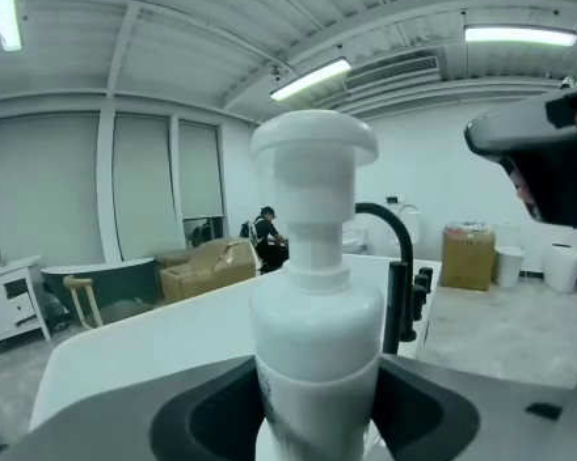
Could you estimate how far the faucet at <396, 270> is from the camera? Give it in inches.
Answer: 10.5 in
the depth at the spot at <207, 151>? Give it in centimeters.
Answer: 321.0 cm
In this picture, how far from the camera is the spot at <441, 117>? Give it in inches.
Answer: 89.6 in
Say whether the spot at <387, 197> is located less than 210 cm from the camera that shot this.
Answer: nope
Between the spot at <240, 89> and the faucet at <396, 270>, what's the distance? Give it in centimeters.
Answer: 333.5 cm
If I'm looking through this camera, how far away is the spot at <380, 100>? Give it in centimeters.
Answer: 244.9 cm
